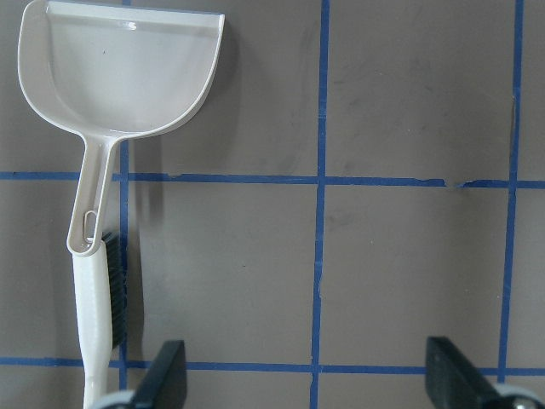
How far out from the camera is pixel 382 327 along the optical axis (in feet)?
1.628

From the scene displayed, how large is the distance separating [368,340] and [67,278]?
38.8cm

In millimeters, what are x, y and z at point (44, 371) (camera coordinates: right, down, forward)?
(-300, 219, 504)

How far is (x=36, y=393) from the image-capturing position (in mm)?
506

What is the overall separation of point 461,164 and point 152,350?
45.1 cm

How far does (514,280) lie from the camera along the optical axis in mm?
491

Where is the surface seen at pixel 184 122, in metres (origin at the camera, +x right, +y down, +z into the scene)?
(-0.112, -0.096, 0.474)

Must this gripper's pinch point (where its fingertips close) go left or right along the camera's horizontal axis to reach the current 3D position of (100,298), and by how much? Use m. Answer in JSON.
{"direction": "left", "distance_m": 0.210}

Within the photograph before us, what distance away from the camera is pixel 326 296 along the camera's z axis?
495 mm

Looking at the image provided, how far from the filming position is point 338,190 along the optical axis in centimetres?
48.7

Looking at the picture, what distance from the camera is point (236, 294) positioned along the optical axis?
49.6 centimetres

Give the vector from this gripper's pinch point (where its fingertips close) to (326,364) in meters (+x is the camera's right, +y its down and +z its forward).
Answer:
(0.051, 0.146, 0.340)

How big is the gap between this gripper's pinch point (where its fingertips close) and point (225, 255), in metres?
0.342

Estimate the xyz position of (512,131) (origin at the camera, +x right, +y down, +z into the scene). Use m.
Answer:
(0.287, -0.086, 0.480)

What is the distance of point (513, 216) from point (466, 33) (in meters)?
0.231

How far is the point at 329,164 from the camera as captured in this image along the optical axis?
0.485 meters

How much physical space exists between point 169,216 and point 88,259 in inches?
4.10

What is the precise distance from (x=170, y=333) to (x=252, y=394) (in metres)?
0.131

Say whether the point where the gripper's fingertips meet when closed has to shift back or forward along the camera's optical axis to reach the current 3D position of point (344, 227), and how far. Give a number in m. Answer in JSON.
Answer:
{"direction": "forward", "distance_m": 0.330}

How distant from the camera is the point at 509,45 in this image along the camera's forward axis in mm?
474

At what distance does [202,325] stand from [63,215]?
223mm

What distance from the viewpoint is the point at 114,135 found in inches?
17.57
